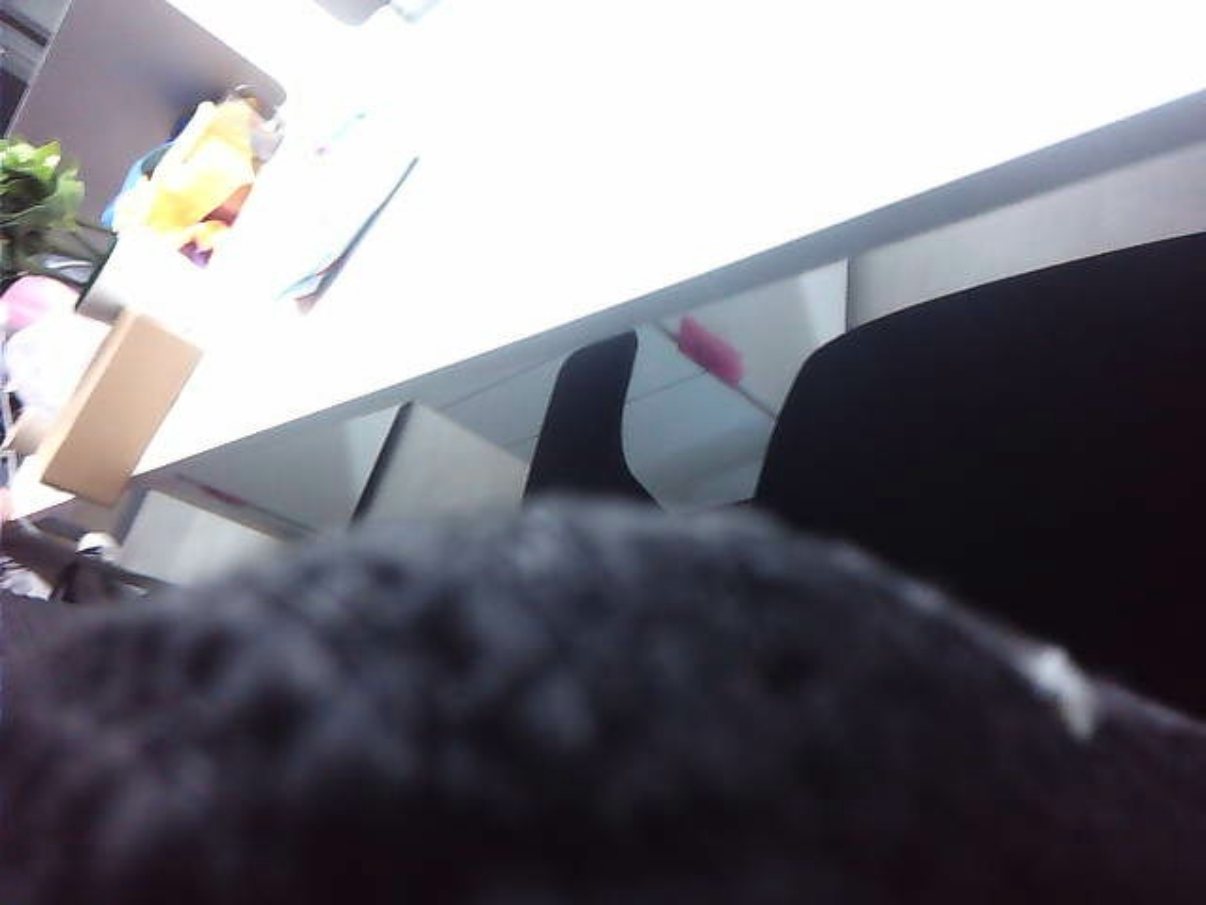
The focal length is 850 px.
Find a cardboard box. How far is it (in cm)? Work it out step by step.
Position in the image: (114, 404)
Edges: (68, 493), (162, 329)
Span in pixels = √((162 - 68)² + (493 - 329)²) = 189 px
Real span ≈ 26.1 cm
Depth = focal length × real span / span in pixels = 850 × 26.1 / 189 = 117.4 cm
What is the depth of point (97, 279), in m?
1.368
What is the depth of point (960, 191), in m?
0.335
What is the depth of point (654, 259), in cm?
46.6
